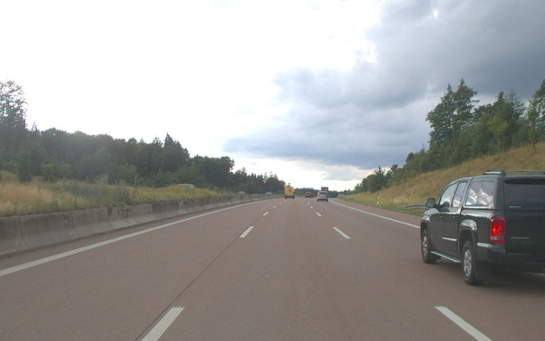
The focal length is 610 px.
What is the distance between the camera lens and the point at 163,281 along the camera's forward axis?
10025 millimetres

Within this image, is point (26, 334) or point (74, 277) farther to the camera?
point (74, 277)

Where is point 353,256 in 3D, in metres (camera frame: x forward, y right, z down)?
(14.21, 1.91, 1.92)

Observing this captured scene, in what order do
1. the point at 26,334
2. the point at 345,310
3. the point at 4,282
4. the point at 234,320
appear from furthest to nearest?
the point at 4,282 > the point at 345,310 > the point at 234,320 > the point at 26,334

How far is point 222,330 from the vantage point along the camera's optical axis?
263 inches

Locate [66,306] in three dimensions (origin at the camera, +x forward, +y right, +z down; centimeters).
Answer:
(790, -264, 167)

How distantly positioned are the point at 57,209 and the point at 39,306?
9666 mm

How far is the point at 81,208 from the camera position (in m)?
19.2

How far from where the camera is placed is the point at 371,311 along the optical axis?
7722mm

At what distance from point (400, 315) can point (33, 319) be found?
14.3ft

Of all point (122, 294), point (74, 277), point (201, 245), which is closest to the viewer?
point (122, 294)

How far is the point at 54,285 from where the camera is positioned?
31.5ft

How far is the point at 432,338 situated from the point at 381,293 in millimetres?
2843

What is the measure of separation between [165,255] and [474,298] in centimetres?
771

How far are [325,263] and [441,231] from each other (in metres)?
2.48

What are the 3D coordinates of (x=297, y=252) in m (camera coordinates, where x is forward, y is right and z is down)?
(14.93, 0.63, 1.93)

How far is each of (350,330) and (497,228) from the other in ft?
10.7

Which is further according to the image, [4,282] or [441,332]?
[4,282]

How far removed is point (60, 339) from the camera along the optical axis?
623 centimetres

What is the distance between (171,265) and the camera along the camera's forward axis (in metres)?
12.3

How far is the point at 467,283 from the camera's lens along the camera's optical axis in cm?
1012

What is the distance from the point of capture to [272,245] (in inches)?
664

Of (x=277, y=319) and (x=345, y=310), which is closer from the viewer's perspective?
(x=277, y=319)
